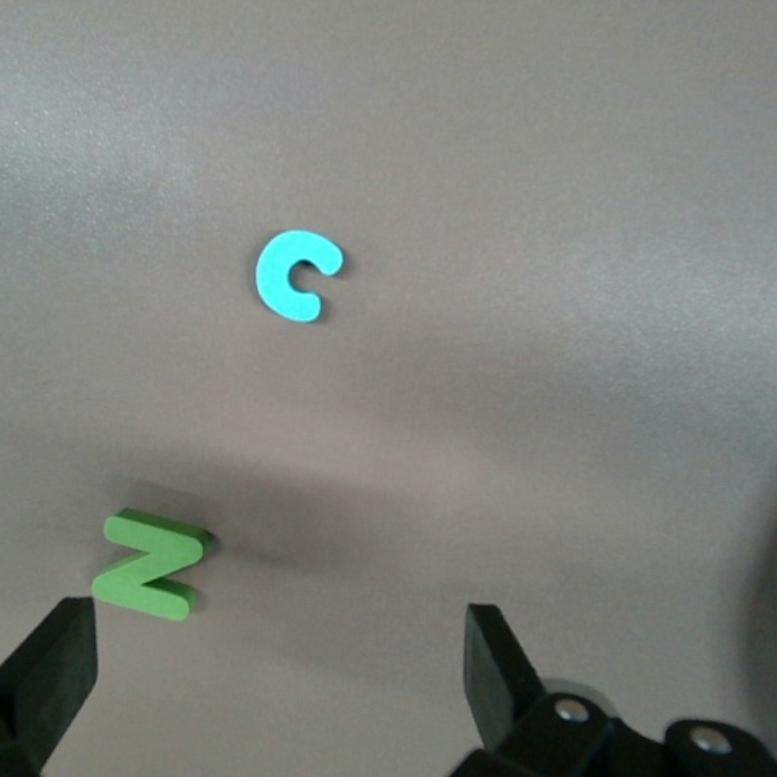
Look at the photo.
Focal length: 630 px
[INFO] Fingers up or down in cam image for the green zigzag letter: up
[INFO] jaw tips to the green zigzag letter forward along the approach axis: 0.03 m
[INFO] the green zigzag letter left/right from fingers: left: 0.04 m
